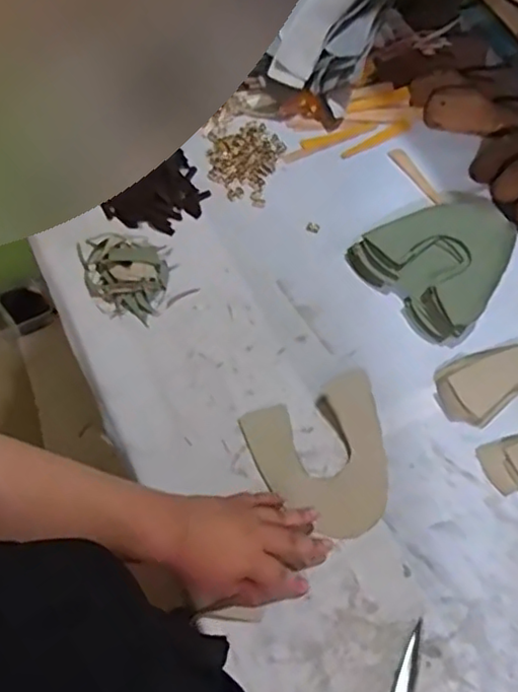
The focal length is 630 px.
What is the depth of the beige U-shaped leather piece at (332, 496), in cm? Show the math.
Edges: (279, 404), (336, 540)
Actual span ≈ 15.8 cm
Apparent span = √((336 - 279)² + (540 - 404)²) = 147 px
Distance = focal length × actual span / apparent span = 630 × 15.8 / 147 = 67.7 cm
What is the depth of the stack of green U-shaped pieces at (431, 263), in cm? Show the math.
Edges: (365, 232), (469, 333)
Actual span ≈ 18.1 cm
Apparent span = √((469 - 365)² + (333 - 232)²) = 145 px
Distance = focal length × actual span / apparent span = 630 × 18.1 / 145 = 78.6 cm
